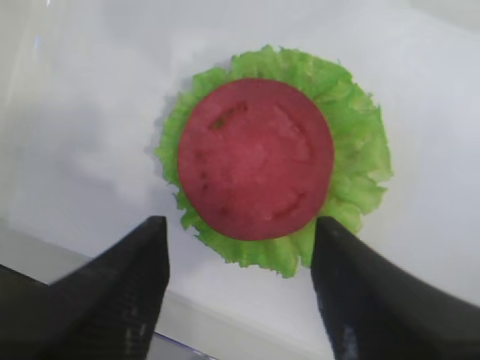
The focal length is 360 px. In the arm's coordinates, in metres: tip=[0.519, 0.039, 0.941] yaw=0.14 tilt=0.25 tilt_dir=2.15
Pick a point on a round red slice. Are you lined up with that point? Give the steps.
Round red slice: pixel (256, 148)
Where the gripper would land: (253, 200)
Gap right in the image ≈ 0.002 m
Gap up in the image ≈ 0.026 m
Image right, in the arm's axes = (cos(yaw), sin(yaw)) = (cos(0.14), sin(0.14)) = (0.990, 0.140)
Image up, in the arm's axes = (-sin(yaw), cos(yaw)) = (-0.140, 0.990)
Move = gap right × image right + gap up × image up = 0.002 × (0.990, 0.140) + 0.026 × (-0.140, 0.990) = (-0.002, 0.026) m
Target = tip + move = (0.519, 0.039) + (-0.002, 0.026) = (0.517, 0.065) m
Distance to move = √((-0.002)² + 0.026²) = 0.026 m
Lined up (within 0.02 m)? 0.026 ≥ 0.02, so no
